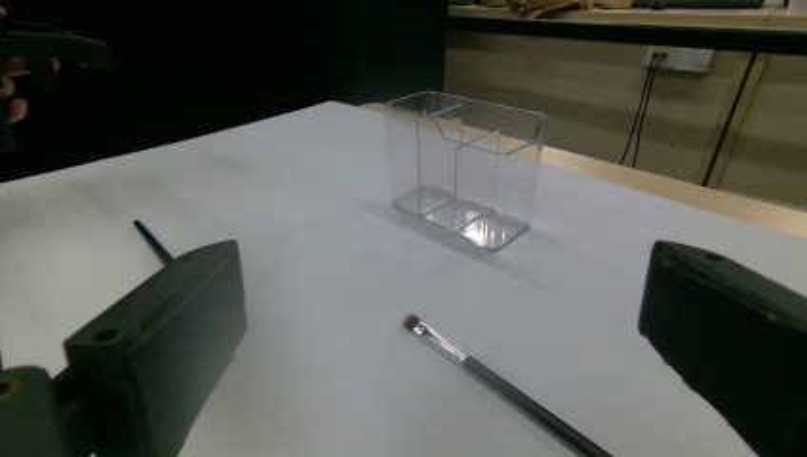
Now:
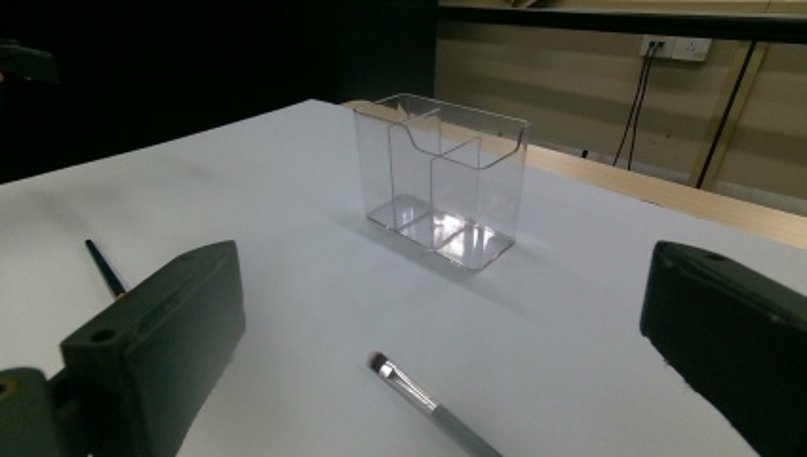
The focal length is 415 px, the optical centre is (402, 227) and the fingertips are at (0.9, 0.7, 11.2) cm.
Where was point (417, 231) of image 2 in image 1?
[440, 216]
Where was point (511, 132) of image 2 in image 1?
[528, 125]
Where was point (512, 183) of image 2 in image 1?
[529, 173]
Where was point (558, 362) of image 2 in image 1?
[572, 326]
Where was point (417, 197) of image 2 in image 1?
[438, 187]
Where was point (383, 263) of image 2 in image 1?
[409, 243]
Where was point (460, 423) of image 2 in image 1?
[489, 371]
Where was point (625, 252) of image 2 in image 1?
[630, 237]
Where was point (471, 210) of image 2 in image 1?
[490, 197]
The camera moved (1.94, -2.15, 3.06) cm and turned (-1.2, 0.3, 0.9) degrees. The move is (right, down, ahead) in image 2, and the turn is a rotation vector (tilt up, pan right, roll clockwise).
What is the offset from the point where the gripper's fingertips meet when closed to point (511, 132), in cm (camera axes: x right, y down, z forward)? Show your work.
In image 1: (528, 125)
Lens distortion: small
Without the rotation = (528, 125) rotated by (1.2, -0.3, -0.9) degrees = (525, 114)
Parallax in y = 114 - 132 = -18 px
Pixels from centre = 114 - 227 = -113 px
Depth = (focal length × move down - pixels from centre × move ahead) / parallax = (415 × (-2.15) - (-113) × 3.06) / (-18) = (-892.25 - (-345.78)) / (-18) = -546.47 / (-18) = 30.4 cm
Right of the camera = (x - centre x) × depth / focal length = (511 - 402) × 30.4 / 415 = 8.0 cm
Down from the camera = (y - centre y) × depth / focal length = (132 - 227) × 30.4 / 415 = -7.0 cm
Offset = (right, down, depth) - fingertips = (8.0, -7.0, 30.4) - (0.9, 0.7, 11.2) = (7.1, -7.7, 19.2) cm
Between the fingers? no
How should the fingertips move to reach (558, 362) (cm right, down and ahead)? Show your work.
In image 1: (572, 326)
Lens distortion: small
Without the rotation = (572, 326) rotated by (1.2, -0.3, -0.9) degrees = (570, 314)
Parallax in y = 314 - 362 = -48 px
Pixels from centre = 314 - 227 = 87 px
Depth = (focal length × move down - pixels from centre × move ahead) / parallax = (415 × (-2.15) - 87 × 3.06) / (-48) = (-892.25 - 266.22) / (-48) = -1158.47 / (-48) = 24.1 cm
Right of the camera = (x - centre x) × depth / focal length = (558 - 402) × 24.1 / 415 = 9.1 cm
Down from the camera = (y - centre y) × depth / focal length = (362 - 227) × 24.1 / 415 = 7.8 cm
Offset = (right, down, depth) - fingertips = (9.1, 7.8, 24.1) - (0.9, 0.7, 11.2) = (8.2, 7.1, 12.9) cm
Between the fingers? no
